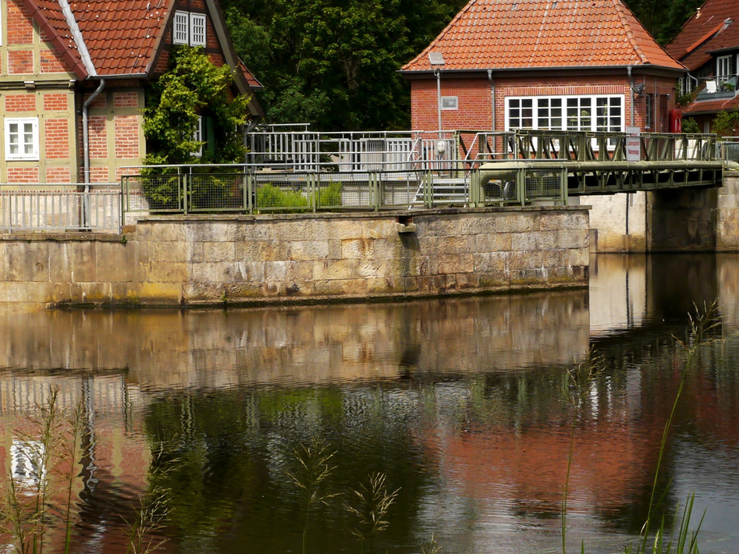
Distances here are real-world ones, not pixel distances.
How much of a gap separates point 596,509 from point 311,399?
641cm

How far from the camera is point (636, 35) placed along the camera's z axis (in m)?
44.2

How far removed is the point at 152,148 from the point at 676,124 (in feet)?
62.6

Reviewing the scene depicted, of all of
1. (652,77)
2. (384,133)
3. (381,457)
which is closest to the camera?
(381,457)

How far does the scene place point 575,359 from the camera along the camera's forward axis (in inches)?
826

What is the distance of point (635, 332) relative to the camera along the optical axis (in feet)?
79.7

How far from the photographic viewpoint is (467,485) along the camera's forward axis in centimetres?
1336

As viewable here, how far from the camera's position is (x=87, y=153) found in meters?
33.4

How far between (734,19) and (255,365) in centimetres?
3776

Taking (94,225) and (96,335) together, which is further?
(94,225)

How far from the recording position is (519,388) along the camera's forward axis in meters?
18.7

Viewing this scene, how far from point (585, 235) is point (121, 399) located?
1460 centimetres

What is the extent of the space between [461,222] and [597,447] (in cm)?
1412

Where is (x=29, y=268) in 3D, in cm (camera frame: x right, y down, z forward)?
(-659, -18, 2836)

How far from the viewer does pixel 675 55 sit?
5506cm

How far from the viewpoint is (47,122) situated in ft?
110

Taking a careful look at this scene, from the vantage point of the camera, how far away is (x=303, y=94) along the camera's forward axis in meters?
50.9

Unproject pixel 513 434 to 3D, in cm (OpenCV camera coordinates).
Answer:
(159, 173, 1583)

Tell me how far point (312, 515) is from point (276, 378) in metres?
7.39

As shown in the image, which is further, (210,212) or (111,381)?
(210,212)

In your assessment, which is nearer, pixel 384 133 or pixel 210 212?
pixel 210 212

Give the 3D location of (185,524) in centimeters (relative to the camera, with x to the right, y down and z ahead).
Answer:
(-154, 207, 1217)

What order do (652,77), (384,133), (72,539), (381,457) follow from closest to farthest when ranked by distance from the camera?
(72,539), (381,457), (384,133), (652,77)
